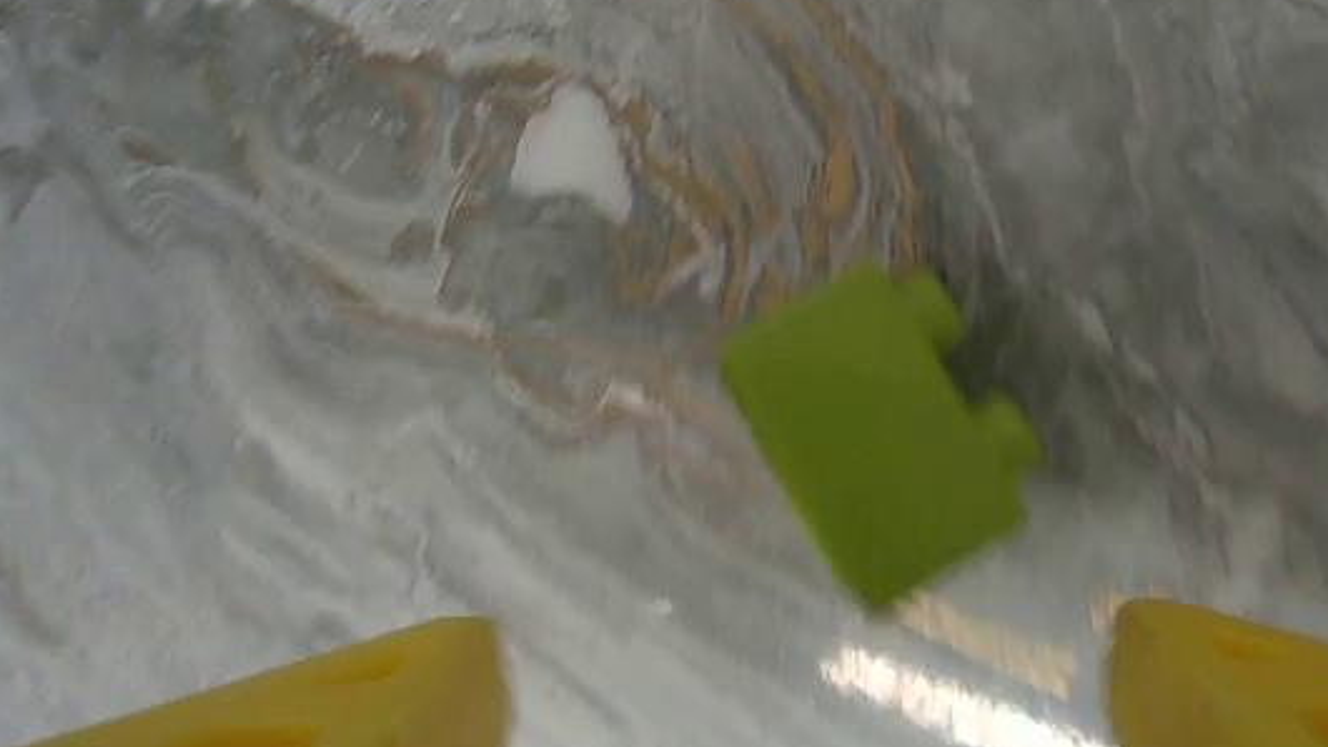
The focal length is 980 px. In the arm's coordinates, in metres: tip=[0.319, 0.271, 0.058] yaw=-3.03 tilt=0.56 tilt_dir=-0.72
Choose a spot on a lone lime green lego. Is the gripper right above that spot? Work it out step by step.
Lone lime green lego: at (880, 427)
Where the gripper would land: (855, 605)
Error right in the image ≈ 0.002 m
Error up in the image ≈ 0.019 m
Image right, in the arm's axes = (cos(yaw), sin(yaw)) = (cos(-3.03), sin(-3.03)) = (-0.994, -0.111)
Image up, in the arm's axes = (-sin(yaw), cos(yaw)) = (0.111, -0.994)
Move = error right × image right + error up × image up = 0.002 × (-0.994, -0.111) + 0.019 × (0.111, -0.994) = (0.000, -0.019) m
Goal = tip + move = (0.319, 0.271) + (0.000, -0.019) = (0.319, 0.252) m
Distance to move = √(0.000² + (-0.019)²) = 0.019 m
Lined up (within 0.02 m)? 0.019 < 0.02, so yes
